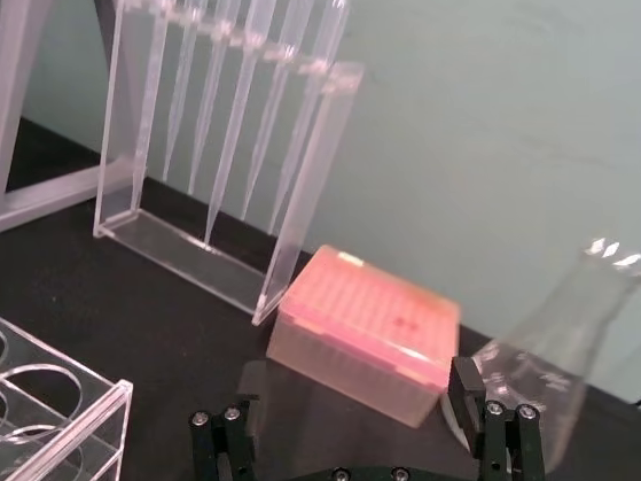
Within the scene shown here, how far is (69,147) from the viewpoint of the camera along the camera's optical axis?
48.5 centimetres

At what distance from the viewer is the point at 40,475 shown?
0.145 metres

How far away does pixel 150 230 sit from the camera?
0.381 m

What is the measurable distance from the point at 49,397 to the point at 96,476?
0.076m

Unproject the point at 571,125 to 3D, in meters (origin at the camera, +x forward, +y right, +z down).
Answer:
(0.582, 0.329, -0.151)

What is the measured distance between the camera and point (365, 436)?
28.1 cm

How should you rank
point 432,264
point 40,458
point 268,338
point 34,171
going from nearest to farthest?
point 40,458, point 268,338, point 34,171, point 432,264

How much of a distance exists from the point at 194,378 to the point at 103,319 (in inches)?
2.87

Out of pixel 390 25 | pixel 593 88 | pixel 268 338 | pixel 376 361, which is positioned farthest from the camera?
pixel 390 25

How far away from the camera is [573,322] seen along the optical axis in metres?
0.260

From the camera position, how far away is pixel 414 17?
595 mm

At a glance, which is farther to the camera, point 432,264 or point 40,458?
point 432,264

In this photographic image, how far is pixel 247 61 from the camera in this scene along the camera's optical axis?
281mm

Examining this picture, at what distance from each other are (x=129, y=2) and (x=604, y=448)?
45.9cm

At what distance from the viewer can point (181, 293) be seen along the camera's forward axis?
33.6cm

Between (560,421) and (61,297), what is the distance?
32.5 cm

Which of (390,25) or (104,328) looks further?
(390,25)

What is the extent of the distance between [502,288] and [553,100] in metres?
0.293

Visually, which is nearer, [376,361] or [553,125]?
[376,361]

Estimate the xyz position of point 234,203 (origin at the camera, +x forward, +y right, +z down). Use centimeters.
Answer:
(83.1, -15.8, -6.8)

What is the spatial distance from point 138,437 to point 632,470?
0.346m

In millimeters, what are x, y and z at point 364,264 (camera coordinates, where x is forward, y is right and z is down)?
(351, 34, 18)

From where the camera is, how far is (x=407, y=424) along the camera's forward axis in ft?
0.974
